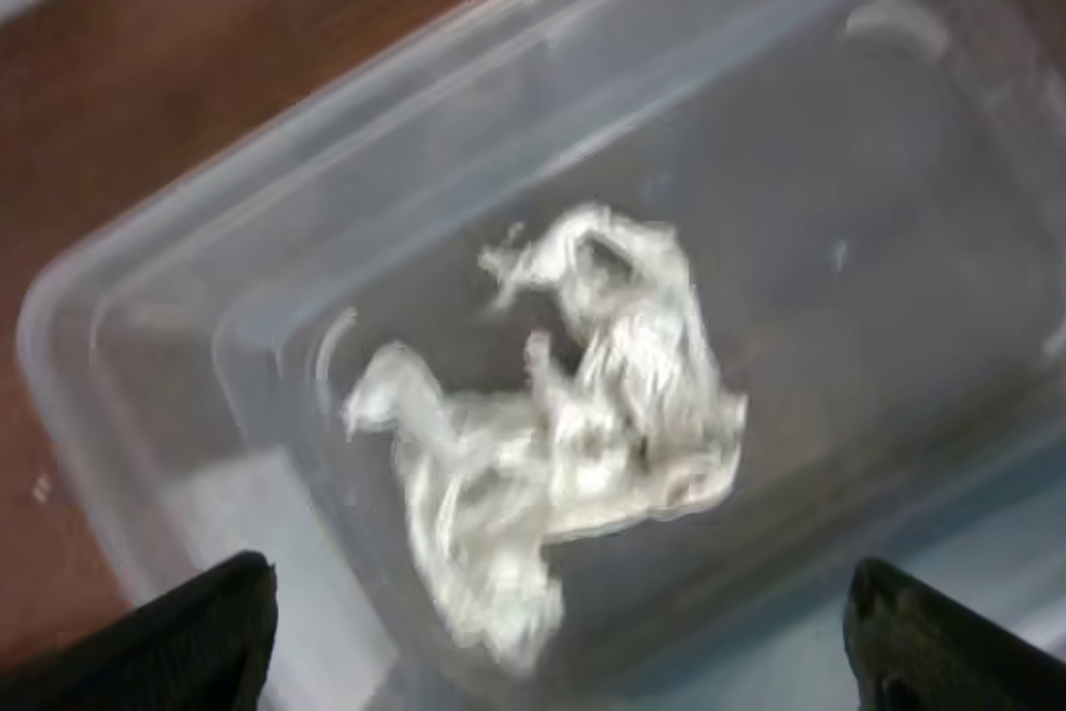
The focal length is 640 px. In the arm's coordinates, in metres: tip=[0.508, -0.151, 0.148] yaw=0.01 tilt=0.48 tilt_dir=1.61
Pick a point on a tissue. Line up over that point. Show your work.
Tissue: pixel (571, 433)
Where the gripper would land: (563, 476)
Gap right in the picture ~ 0.002 m
Gap up in the picture ~ 0.015 m
Picture right, in the arm's axes = (cos(yaw), sin(yaw)) = (cos(0.01), sin(0.01)) = (1.000, 0.010)
Picture up, in the arm's axes = (-sin(yaw), cos(yaw)) = (-0.010, 1.000)
Move = gap right * picture right + gap up * picture up = 0.002 * (1.000, 0.010) + 0.015 * (-0.010, 1.000) = (0.002, 0.015) m
New position = tip + move = (0.508, -0.151) + (0.002, 0.015) = (0.510, -0.136) m
Distance to move = sqrt(0.002**2 + 0.015**2) = 0.015 m
Lined up before the move (within 0.02 m)? 0.015 < 0.02, so yes
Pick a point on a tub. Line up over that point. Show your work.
Tub: pixel (151, 336)
Where the gripper would land: (563, 476)
Gap right in the picture ~ -0.151 m
Gap up in the picture ~ 0.049 m
Picture right, in the arm's axes = (cos(yaw), sin(yaw)) = (cos(0.01), sin(0.01)) = (1.000, 0.010)
Picture up, in the arm's axes = (-sin(yaw), cos(yaw)) = (-0.010, 1.000)
Move = gap right * picture right + gap up * picture up = -0.151 * (1.000, 0.010) + 0.049 * (-0.010, 1.000) = (-0.151, 0.047) m
New position = tip + move = (0.508, -0.151) + (-0.151, 0.047) = (0.357, -0.104) m
Distance to move = sqrt((-0.151)**2 + 0.047**2) = 0.158 m
Lined up before the move (within 0.02 m)? 0.158 >= 0.02, so no
